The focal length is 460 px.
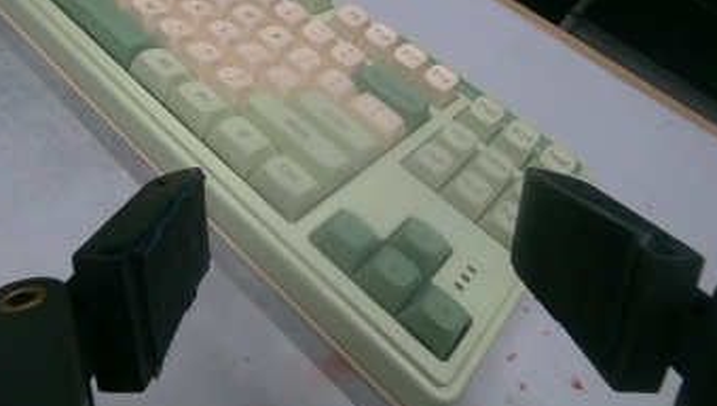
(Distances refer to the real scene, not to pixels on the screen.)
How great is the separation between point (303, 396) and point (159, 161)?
0.097 meters

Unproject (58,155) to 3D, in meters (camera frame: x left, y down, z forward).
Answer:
(0.113, -0.018, 0.163)

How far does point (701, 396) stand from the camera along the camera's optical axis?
0.220 ft

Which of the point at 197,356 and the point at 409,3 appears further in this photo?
the point at 409,3

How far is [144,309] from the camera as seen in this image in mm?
68

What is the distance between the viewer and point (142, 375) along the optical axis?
0.069 meters

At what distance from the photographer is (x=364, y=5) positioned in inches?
13.21

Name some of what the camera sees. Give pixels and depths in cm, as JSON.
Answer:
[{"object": "arrow keys", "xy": [394, 269], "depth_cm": 15.0}]

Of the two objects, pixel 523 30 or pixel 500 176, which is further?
pixel 523 30

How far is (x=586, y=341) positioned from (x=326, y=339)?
87mm

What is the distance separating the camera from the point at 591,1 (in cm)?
147.2

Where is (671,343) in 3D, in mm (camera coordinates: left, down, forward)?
(-47, 21, 74)

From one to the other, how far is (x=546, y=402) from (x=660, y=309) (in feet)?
0.390

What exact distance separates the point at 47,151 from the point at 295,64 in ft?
0.345

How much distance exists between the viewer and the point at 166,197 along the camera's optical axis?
3.23 inches

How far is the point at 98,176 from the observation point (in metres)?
0.164

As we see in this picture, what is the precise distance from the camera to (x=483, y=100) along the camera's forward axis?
219 mm

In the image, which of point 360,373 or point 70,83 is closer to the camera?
point 360,373
